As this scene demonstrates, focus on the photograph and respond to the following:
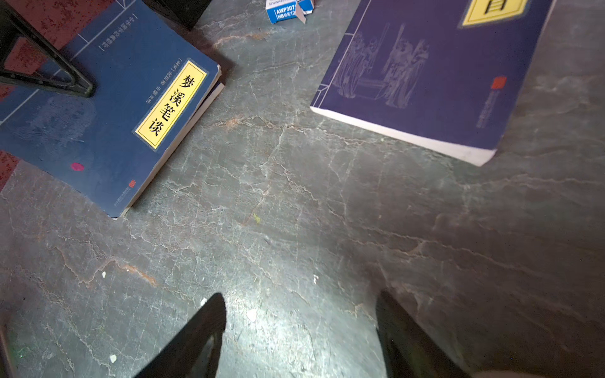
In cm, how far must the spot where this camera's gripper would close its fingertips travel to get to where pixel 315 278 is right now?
6.7

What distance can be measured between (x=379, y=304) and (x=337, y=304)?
0.067 metres

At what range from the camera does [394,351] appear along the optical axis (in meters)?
0.081

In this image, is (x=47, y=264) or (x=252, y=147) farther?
(x=47, y=264)

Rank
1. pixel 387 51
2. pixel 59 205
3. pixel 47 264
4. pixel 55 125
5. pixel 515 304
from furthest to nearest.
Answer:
pixel 59 205, pixel 47 264, pixel 55 125, pixel 387 51, pixel 515 304

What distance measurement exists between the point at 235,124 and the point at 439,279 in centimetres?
21.4

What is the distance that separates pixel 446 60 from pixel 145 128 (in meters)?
0.277

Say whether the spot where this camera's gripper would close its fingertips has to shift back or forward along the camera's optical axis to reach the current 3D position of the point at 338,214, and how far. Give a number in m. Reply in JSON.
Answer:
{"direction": "forward", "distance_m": 0.070}

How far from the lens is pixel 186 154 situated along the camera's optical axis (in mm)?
240

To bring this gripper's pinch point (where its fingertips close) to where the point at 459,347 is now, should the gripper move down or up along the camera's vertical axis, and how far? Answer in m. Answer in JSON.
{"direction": "down", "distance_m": 0.037}

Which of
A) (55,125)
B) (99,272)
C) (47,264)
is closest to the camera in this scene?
(55,125)

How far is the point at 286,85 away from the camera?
213 millimetres

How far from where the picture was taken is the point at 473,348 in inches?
4.77

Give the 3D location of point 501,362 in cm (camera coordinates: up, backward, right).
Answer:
(-9.0, -11.6, 11.1)

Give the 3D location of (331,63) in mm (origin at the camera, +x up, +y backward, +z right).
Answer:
(102, -190, 30)

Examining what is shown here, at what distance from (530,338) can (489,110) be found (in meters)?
0.119

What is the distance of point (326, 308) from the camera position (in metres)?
0.152

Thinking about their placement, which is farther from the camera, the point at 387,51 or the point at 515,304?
the point at 387,51

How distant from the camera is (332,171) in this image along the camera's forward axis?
0.574 ft

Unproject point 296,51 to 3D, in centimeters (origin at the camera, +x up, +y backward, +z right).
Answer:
(13.0, -21.9, -0.2)

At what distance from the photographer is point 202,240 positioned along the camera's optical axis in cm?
20.4

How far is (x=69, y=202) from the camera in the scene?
298 millimetres

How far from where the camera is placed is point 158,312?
20.3cm

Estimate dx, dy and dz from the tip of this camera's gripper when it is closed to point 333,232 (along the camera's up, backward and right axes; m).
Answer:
(0.017, -0.068, 0.026)

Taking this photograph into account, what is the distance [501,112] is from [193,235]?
25.2 centimetres

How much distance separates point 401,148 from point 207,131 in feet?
0.648

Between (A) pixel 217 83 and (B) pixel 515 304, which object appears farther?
(A) pixel 217 83
